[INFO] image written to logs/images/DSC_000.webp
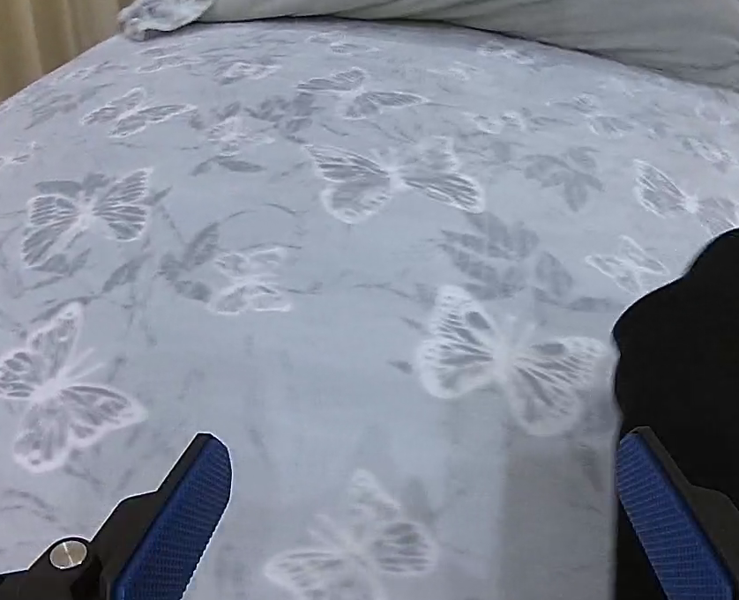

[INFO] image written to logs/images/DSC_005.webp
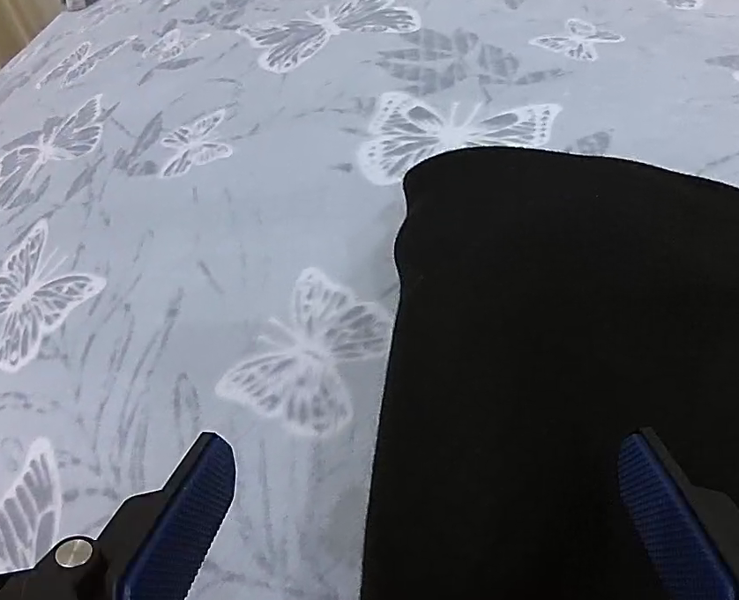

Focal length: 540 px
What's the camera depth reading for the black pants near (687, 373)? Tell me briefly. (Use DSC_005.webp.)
Depth: 12.8 cm.
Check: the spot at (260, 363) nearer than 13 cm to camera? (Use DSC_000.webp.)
no
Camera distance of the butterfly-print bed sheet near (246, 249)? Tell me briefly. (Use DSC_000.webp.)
38.2 cm, roughly.
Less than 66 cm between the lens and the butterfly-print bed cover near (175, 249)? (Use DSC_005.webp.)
yes
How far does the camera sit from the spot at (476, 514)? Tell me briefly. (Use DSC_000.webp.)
24.3 cm from the camera.
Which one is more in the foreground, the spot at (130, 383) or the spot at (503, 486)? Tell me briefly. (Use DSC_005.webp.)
It's the spot at (503, 486).
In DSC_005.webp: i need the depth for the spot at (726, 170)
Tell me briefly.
I'd estimate 23.8 cm.
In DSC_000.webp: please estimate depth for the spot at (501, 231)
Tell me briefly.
Somewhere near 41.1 cm.
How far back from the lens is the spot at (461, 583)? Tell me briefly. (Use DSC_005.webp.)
About 11.7 cm from the camera.
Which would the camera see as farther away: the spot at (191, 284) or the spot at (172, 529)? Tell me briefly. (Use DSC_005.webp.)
The spot at (191, 284) sits farther back.
